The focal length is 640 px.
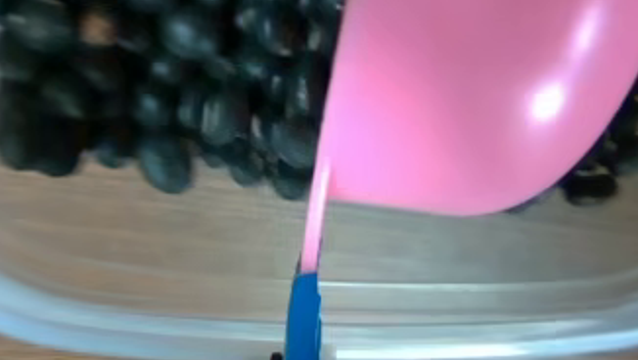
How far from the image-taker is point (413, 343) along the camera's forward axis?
21.0 centimetres

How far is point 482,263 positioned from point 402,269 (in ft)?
0.090

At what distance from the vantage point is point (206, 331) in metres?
0.185

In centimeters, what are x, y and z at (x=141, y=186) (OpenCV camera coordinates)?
(-4.5, 0.2, 15.9)

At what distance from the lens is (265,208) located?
6.75 inches

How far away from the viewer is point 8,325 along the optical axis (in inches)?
6.55

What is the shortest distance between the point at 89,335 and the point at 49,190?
0.046 meters

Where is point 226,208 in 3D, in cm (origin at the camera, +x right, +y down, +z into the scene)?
(-2.5, 0.7, 16.8)

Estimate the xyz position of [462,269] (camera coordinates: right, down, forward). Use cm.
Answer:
(4.5, 2.8, 20.2)

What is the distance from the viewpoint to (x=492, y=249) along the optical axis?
0.661 ft

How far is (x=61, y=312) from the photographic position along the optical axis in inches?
6.66

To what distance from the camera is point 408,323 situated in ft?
0.675

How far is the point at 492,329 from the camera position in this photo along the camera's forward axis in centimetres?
21.8

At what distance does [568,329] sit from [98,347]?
0.159 meters

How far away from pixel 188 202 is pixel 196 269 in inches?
0.84

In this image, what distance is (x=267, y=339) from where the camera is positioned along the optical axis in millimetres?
192

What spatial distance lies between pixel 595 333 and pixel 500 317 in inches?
1.74
